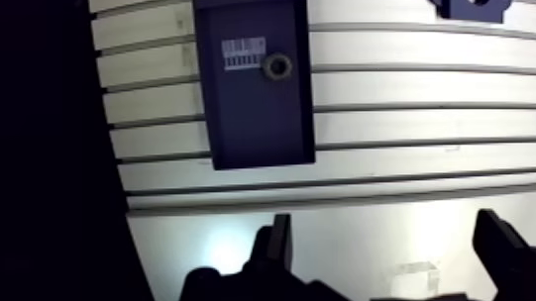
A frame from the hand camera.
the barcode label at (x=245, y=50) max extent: 5 centimeters
